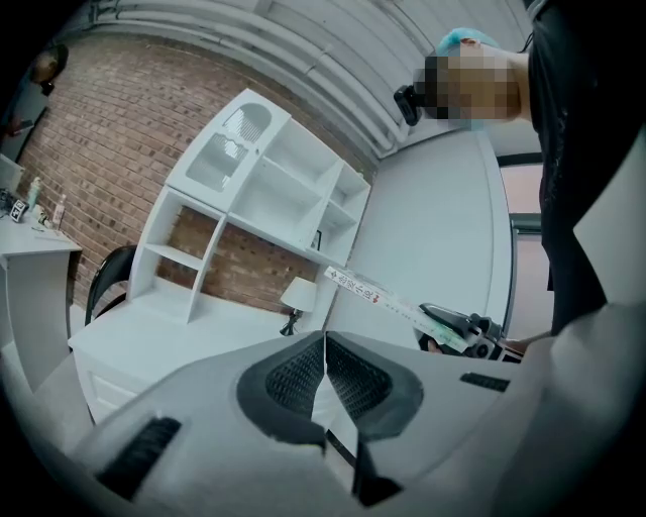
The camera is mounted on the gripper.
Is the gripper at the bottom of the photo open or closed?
Closed, or very nearly so.
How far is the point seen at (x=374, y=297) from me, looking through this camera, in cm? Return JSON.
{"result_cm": 17.7}
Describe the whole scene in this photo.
A wide fisheye view shows a room with a brick wall, a white desk with a shelving hutch above it, and a small lamp on the desk. On the right, a person in dark clothing with a blue head covering and a blurred face stands near a handheld device with a long printed strip by it. A black chair and another white table with small items on it are on the left.
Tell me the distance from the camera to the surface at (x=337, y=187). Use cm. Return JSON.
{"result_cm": 112.5}
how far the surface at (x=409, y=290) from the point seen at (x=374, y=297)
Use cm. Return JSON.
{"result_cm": 85.3}
